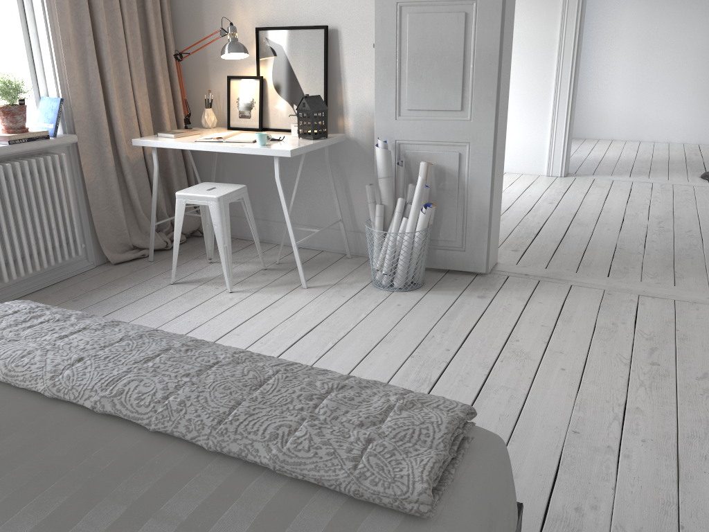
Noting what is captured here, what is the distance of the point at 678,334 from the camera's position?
2844 mm

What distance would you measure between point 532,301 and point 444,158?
918 mm

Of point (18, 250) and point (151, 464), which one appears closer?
point (151, 464)

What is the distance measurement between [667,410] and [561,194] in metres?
3.47

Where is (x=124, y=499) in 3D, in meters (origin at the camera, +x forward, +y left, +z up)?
(1.05, 0.39, -0.40)

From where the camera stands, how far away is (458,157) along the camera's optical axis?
11.2 feet

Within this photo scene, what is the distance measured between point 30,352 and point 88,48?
8.35ft

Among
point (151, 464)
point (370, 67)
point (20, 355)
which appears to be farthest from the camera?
point (370, 67)

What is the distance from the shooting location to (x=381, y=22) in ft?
10.8

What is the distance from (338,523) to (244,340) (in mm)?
1895

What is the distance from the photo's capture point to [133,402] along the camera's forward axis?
1260 mm

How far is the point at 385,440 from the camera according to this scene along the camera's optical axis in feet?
3.72

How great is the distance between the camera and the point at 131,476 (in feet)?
3.63

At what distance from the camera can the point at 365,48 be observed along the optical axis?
11.6ft

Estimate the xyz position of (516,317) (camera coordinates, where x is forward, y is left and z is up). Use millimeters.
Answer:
(3047, -802, -267)

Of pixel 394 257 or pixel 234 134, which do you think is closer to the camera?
pixel 394 257

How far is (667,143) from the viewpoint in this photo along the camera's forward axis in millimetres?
8079

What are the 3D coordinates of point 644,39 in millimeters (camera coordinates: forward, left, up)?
(7901, -3737, 2881)

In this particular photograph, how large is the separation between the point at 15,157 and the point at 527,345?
280 centimetres

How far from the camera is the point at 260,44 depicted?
3.75 m

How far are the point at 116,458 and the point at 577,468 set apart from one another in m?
1.44

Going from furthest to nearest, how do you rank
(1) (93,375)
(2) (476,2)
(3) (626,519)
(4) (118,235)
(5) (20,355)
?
(4) (118,235) > (2) (476,2) > (3) (626,519) > (5) (20,355) > (1) (93,375)

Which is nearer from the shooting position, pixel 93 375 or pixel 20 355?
pixel 93 375
